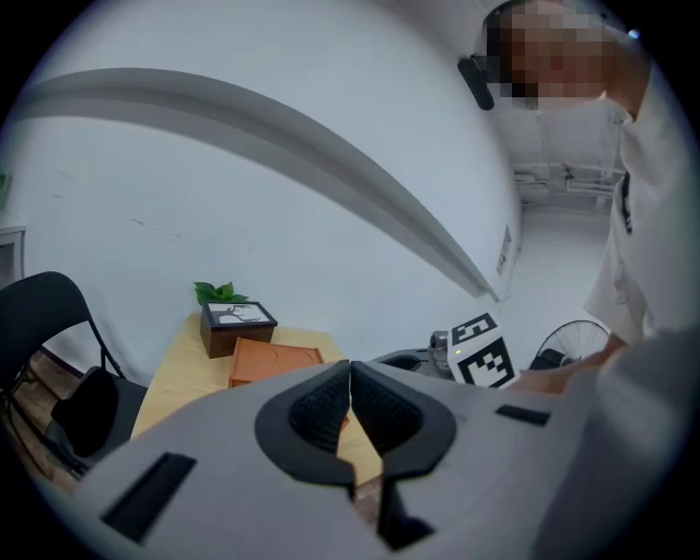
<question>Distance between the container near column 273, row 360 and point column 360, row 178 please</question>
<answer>about 78.8 cm</answer>
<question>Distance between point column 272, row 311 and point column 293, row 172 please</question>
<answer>about 58.0 cm</answer>
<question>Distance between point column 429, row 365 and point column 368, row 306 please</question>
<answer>about 73.1 cm</answer>
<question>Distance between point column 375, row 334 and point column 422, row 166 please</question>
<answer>about 96.3 cm</answer>
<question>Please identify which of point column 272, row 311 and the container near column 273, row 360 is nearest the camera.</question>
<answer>the container near column 273, row 360</answer>
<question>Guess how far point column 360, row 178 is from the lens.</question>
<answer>about 69.3 cm</answer>
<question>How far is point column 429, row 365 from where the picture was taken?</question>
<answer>about 18.1 cm</answer>
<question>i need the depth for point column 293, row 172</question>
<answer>about 56.5 cm</answer>
